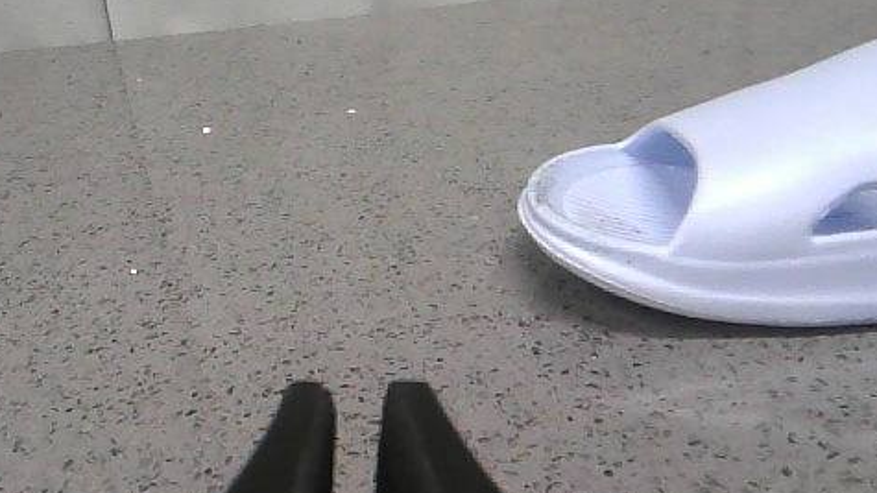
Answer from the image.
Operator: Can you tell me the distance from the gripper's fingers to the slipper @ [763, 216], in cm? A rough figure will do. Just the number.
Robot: 17
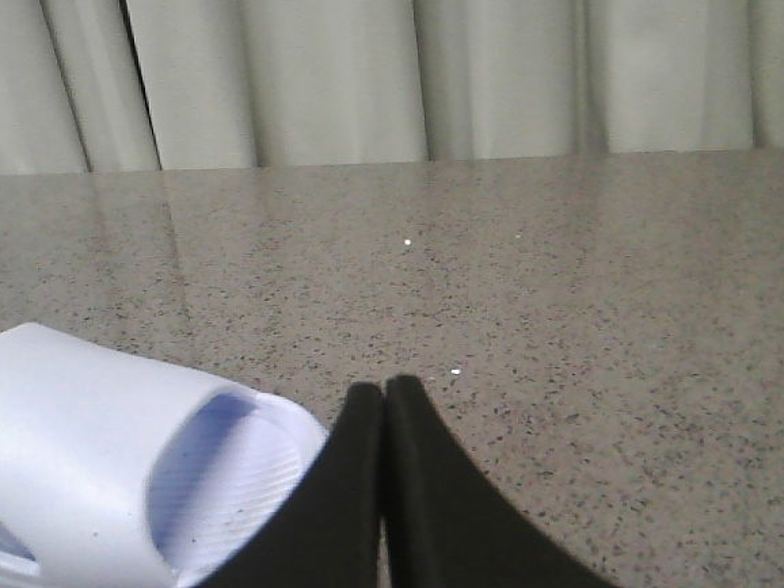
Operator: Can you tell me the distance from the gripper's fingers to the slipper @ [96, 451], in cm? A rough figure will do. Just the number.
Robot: 12
